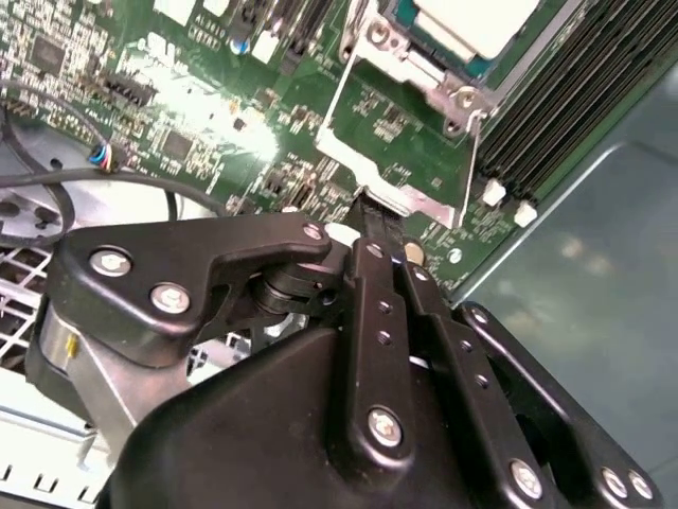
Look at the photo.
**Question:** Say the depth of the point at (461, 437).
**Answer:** It's roughly 7.4 cm from the lens.

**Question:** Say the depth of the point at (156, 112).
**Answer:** It's roughly 18.2 cm from the lens.

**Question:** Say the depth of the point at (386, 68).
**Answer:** It's roughly 16.7 cm from the lens.

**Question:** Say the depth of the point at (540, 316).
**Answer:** It's roughly 21.9 cm from the lens.

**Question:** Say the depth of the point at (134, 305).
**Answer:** It's roughly 6.5 cm from the lens.

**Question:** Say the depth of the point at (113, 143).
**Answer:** It's roughly 18.8 cm from the lens.

